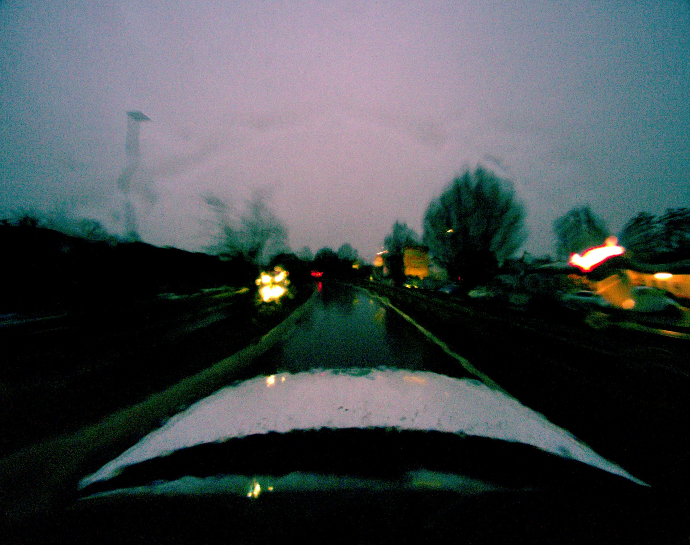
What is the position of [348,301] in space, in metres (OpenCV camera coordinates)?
(-0.12, 3.88, 32.96)

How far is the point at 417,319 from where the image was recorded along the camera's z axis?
836cm

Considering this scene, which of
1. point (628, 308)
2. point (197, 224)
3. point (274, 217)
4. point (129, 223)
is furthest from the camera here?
point (628, 308)

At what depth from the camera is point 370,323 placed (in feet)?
72.6

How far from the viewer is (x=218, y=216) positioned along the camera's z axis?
6.75 metres

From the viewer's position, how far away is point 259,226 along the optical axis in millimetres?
8009

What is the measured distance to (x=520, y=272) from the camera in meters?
53.4

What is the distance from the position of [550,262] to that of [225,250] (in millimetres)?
65105

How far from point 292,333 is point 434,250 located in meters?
10.9

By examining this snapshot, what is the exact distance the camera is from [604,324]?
46.5 feet

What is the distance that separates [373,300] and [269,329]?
52.4 feet

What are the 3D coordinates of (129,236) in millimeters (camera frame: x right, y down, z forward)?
(-9378, -1460, 10976)

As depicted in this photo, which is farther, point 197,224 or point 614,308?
point 614,308

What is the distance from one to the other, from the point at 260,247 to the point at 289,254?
0.86 meters

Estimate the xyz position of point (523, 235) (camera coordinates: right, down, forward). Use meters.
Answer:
(7.79, -1.57, 11.59)

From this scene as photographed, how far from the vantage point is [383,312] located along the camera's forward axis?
2228 cm

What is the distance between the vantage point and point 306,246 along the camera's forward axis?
919 inches

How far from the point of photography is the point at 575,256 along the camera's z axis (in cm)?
3796

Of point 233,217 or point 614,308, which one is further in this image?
point 614,308

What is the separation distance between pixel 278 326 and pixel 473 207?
11142 millimetres

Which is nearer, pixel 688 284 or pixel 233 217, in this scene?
pixel 233 217

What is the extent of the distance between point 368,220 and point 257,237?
15.2 meters

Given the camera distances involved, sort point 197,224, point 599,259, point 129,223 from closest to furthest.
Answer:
point 197,224 → point 129,223 → point 599,259
